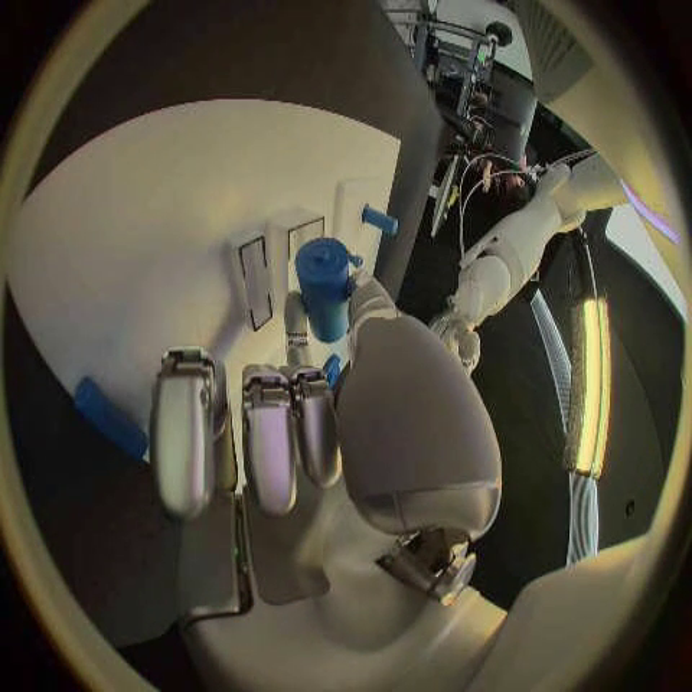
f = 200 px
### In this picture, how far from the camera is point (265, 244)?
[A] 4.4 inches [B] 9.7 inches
A

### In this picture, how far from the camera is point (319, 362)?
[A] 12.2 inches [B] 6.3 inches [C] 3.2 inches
A

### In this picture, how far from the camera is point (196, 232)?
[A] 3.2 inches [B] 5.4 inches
A

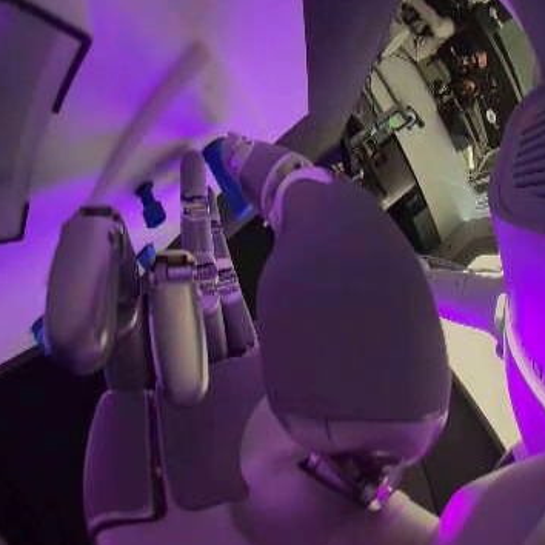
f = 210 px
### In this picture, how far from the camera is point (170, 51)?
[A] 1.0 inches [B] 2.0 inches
B

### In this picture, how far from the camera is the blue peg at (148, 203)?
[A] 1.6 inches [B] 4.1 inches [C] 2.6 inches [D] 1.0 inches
B

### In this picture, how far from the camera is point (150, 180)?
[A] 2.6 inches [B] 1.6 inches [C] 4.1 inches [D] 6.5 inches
C

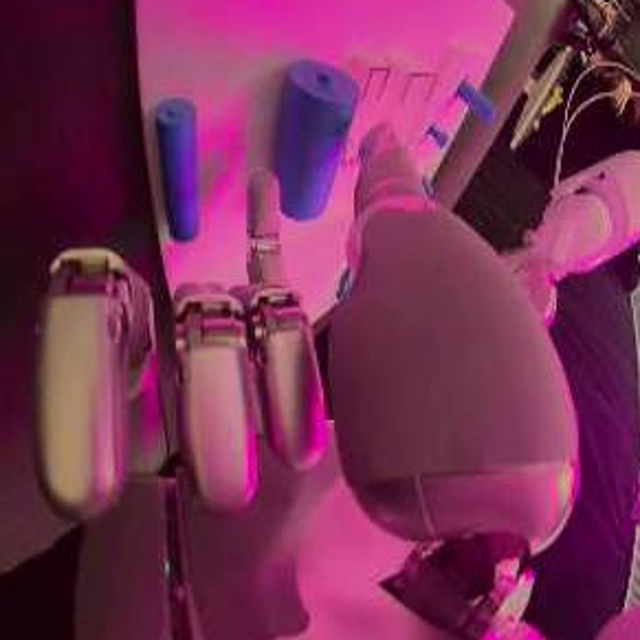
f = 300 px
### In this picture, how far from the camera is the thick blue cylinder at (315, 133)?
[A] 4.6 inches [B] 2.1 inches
A

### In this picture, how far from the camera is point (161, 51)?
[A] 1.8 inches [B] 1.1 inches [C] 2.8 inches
C

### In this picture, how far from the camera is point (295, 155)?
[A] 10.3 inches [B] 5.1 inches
B

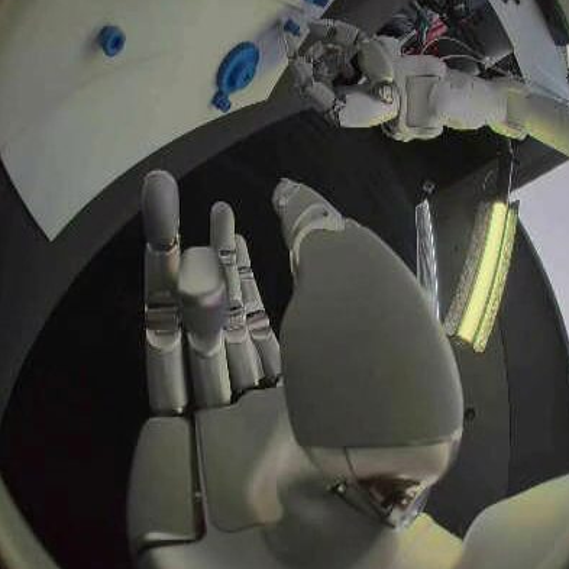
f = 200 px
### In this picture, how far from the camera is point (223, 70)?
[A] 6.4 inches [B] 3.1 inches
A

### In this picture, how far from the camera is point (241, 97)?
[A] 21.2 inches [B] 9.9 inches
B

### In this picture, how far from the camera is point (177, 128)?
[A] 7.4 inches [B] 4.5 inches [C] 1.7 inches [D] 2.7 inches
A

